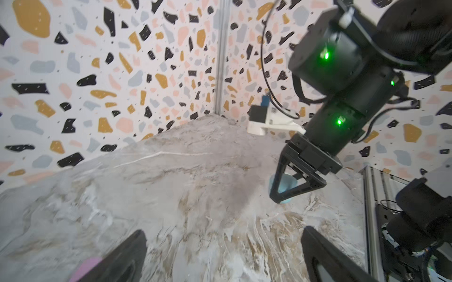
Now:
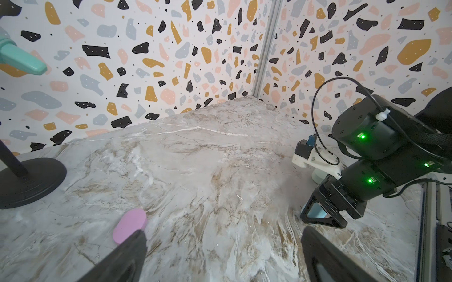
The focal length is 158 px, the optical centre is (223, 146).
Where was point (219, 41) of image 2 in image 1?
[173, 67]
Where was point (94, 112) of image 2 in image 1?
[33, 155]
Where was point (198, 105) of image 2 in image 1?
[160, 129]
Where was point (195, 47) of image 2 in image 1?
[148, 75]
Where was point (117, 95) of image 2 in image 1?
[63, 132]
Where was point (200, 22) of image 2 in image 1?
[150, 51]
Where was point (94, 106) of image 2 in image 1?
[33, 148]
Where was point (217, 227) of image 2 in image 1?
[187, 256]
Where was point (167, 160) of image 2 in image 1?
[127, 194]
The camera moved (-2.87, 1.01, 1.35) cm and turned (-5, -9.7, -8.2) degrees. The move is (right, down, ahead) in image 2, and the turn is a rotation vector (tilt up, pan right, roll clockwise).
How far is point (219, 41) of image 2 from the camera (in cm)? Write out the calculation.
Match in image 1: (173, 67)
Lens distortion: small, but non-square pixels can throw off triangulation
Estimated depth ≈ 59.7 cm
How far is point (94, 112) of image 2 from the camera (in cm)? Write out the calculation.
Match in image 1: (33, 155)
Lens distortion: small
With the camera's turn undone = (33, 155) rotated by (5, 9.7, 8.2) degrees = (88, 120)
Disparity in y = 120 - 112 = 8 px, too small to triangulate
Estimated depth ≈ 45.8 cm
